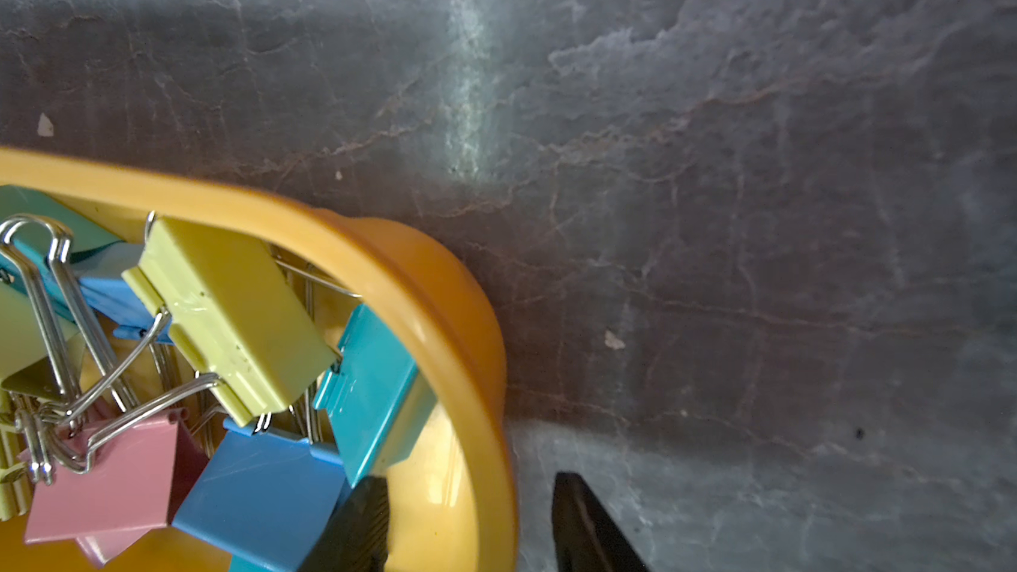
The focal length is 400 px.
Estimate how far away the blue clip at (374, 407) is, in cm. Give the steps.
True size ≈ 3.7 cm
Endpoints: (338, 347), (404, 458)
Size in pixels = √((404 - 338)² + (458 - 347)²) = 129 px
Depth = focal length × true size / size in pixels = 400 × 3.7 / 129 = 11.5 cm
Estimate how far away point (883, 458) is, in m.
0.103
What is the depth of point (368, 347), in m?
0.115
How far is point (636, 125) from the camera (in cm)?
10.4
